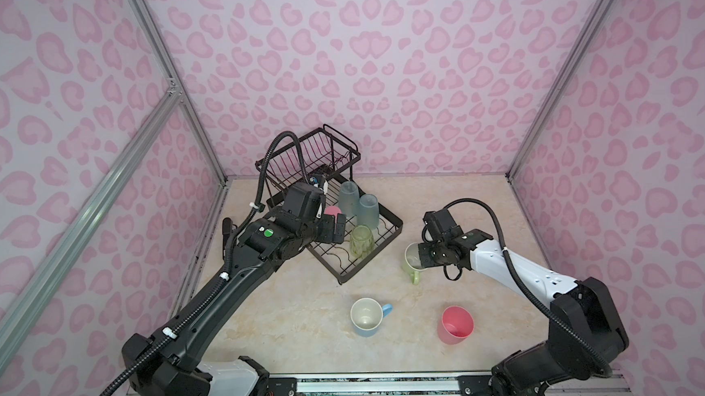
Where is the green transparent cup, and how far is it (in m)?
(362, 240), 0.917 m
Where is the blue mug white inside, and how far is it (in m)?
(366, 315), 0.860 m
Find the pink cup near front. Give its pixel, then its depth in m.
(456, 324), 0.848 m
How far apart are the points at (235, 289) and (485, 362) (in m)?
0.70
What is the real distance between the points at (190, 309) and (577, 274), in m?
1.05
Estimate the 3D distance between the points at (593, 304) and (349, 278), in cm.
59.0
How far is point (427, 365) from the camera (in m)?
0.80
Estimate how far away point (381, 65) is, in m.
0.93
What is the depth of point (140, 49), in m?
0.81
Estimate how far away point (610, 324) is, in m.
0.45
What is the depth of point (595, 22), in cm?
80.3
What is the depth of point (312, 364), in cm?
80.2
